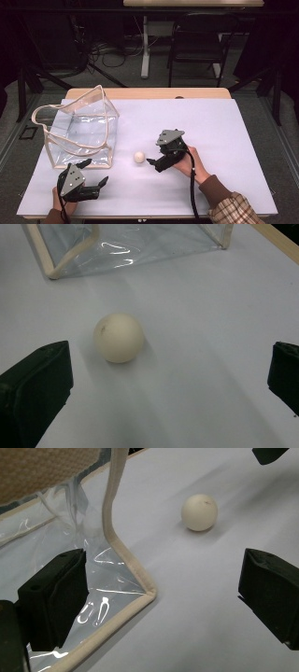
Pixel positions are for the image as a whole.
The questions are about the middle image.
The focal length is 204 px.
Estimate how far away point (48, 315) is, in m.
0.19
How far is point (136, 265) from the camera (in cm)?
24.4
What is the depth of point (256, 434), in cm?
15.6
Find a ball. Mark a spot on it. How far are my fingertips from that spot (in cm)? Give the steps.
Where the fingertips would meet: at (169, 347), depth ≈ 11.2 cm
Ball: at (119, 337), depth ≈ 14.3 cm
Ahead = object depth − fingertip depth = 14.3 − 11.2 = 3.1 cm
Right of the fingertips ≈ -3.3 cm
Down from the fingertips ≈ -0.5 cm
Distance = √(ahead² + right² + down²) = √(3.1² + (-3.3)² + (-0.5)²) = 4.6 cm
